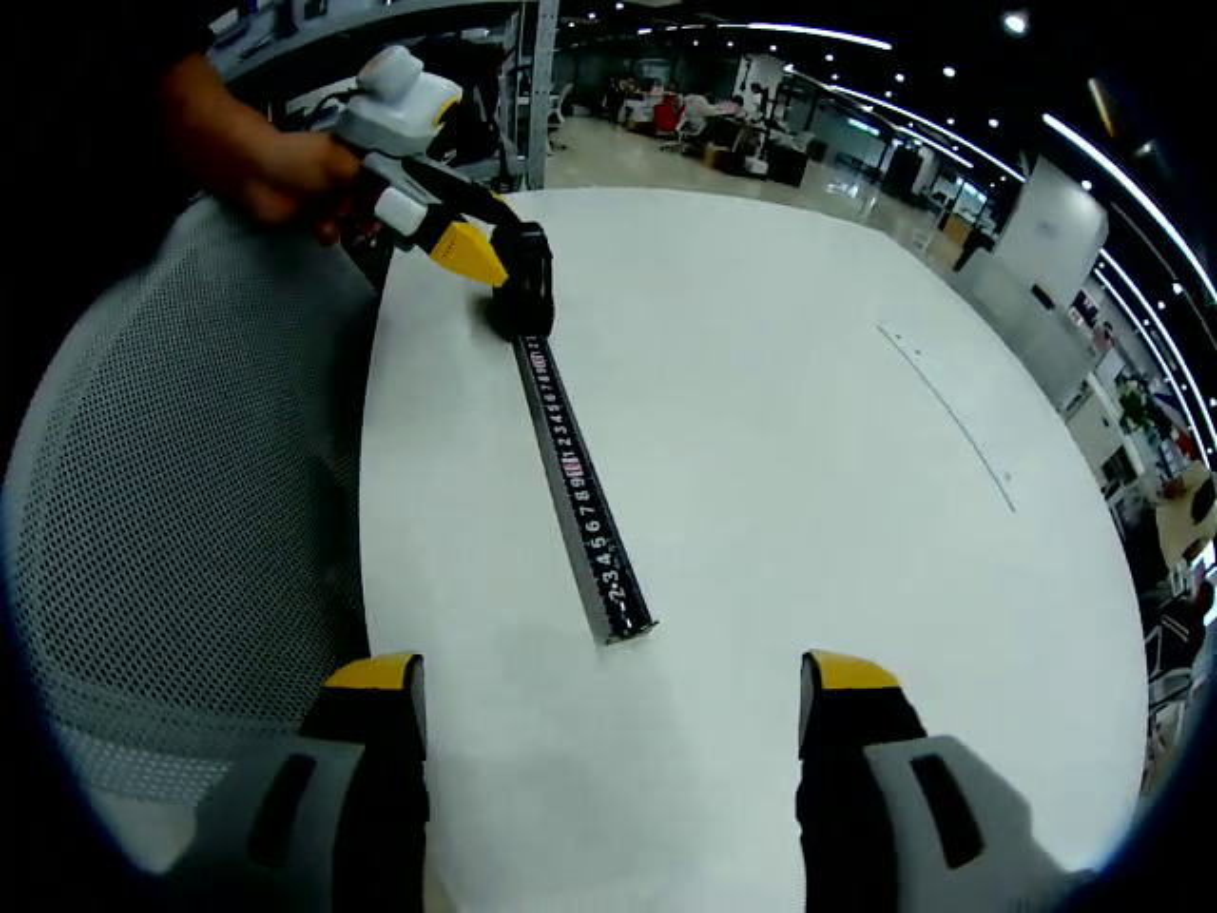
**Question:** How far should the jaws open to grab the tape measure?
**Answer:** 2.7 cm.

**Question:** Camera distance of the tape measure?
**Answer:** 20.1 cm.

